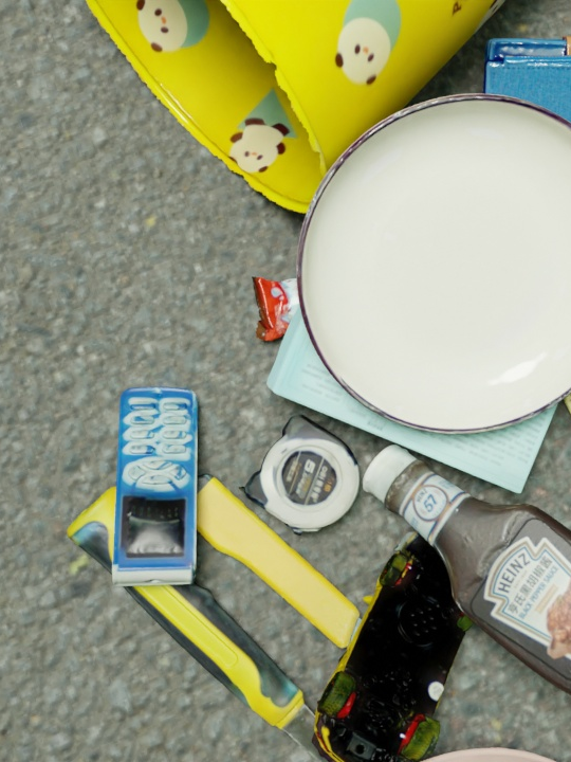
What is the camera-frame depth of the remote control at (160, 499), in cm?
60.2
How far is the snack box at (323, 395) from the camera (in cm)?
61.3
